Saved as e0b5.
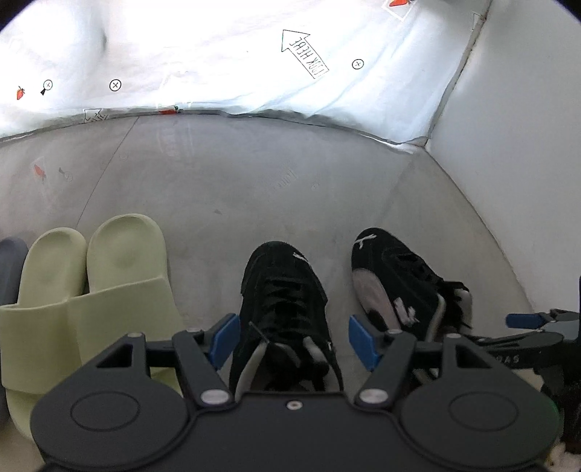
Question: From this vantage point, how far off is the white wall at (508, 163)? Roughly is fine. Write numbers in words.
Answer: Forty-five centimetres

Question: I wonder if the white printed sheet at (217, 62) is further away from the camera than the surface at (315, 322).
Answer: Yes

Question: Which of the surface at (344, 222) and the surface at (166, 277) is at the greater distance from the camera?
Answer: The surface at (344, 222)

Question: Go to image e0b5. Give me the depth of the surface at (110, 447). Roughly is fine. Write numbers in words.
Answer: Three centimetres

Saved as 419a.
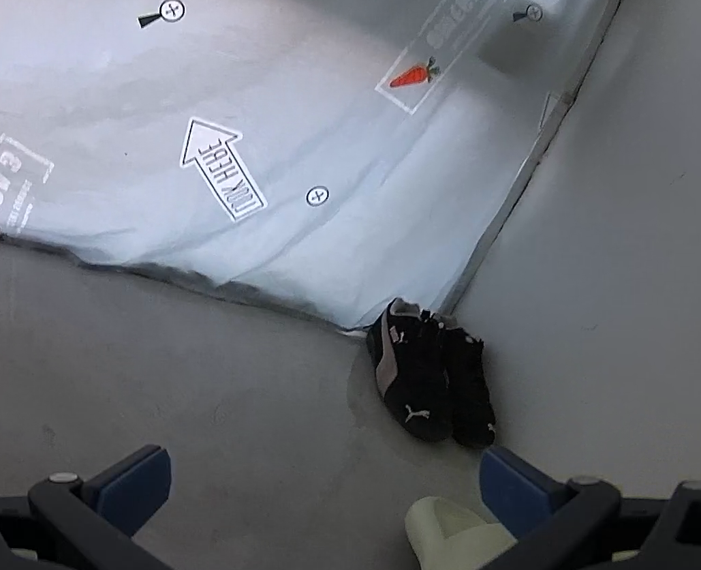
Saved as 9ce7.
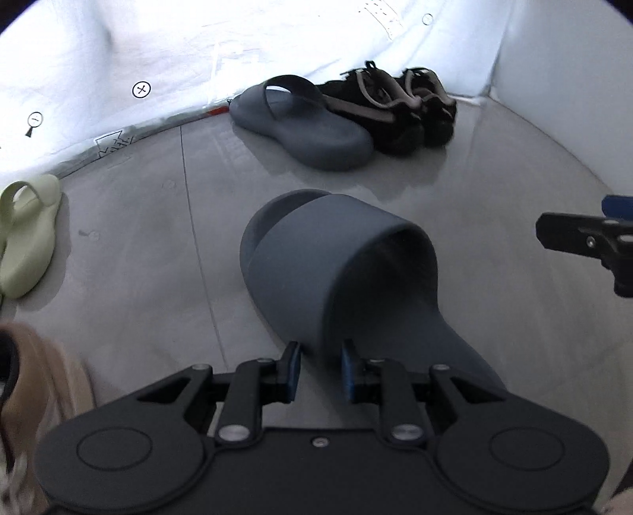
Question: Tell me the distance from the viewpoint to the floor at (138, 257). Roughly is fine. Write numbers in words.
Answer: Twenty-five centimetres

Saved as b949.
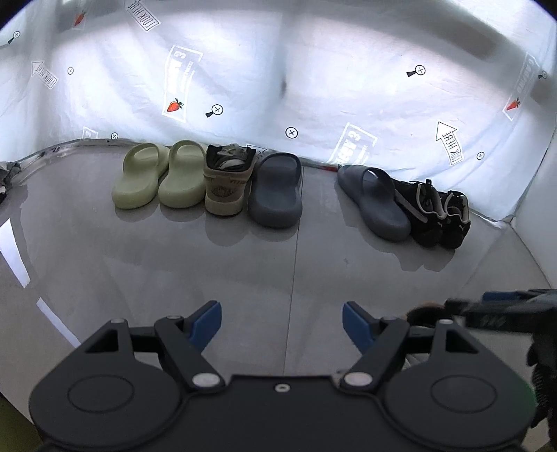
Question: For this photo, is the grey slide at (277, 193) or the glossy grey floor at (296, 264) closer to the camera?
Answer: The glossy grey floor

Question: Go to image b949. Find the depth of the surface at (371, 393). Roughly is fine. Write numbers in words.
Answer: Five centimetres

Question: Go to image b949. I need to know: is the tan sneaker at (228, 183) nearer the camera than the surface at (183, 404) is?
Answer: No

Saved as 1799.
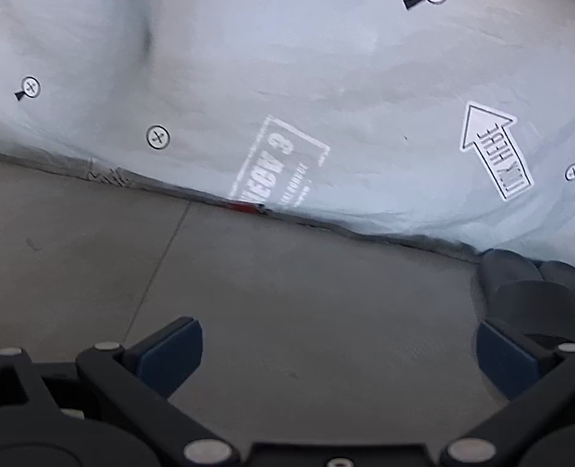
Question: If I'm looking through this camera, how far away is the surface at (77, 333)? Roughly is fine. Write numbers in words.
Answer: Thirty-eight centimetres

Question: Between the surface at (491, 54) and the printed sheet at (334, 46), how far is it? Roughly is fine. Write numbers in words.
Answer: Eighteen centimetres

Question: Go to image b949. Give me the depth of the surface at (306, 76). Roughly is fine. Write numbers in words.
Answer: Fifty-one centimetres

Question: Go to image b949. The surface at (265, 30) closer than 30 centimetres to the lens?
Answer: No

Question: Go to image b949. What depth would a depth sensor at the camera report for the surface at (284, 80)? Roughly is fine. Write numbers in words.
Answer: Fifty-three centimetres

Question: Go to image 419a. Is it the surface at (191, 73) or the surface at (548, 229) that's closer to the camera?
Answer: The surface at (191, 73)

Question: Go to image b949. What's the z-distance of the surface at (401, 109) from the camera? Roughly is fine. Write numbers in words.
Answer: Fifty-two centimetres

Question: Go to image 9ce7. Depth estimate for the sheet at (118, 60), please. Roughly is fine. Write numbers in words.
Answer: Twenty-seven centimetres

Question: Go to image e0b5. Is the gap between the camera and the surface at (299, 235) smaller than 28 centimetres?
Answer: No

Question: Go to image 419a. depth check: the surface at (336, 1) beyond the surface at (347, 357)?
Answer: No

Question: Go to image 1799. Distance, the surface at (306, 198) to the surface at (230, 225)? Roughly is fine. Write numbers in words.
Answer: Ten centimetres

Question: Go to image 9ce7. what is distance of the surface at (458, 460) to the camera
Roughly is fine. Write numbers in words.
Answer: Five centimetres

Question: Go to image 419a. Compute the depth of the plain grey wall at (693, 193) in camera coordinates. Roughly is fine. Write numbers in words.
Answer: Fifty-one centimetres

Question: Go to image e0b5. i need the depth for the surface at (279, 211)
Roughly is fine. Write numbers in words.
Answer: Thirty-nine centimetres

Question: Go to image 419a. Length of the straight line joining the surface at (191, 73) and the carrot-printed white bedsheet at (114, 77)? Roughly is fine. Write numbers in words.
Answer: Nine centimetres

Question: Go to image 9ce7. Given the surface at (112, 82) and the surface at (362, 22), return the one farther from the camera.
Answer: The surface at (362, 22)

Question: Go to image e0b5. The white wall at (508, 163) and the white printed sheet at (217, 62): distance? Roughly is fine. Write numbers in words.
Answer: Sixty-six centimetres

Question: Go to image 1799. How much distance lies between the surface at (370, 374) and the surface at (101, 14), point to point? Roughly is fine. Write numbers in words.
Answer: Fifty centimetres

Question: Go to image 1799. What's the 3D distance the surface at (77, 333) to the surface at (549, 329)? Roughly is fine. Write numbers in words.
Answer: Forty-eight centimetres

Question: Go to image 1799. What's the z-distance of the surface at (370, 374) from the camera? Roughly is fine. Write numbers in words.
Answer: Forty-one centimetres

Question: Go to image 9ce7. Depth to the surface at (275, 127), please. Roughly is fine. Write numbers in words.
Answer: Thirty-five centimetres

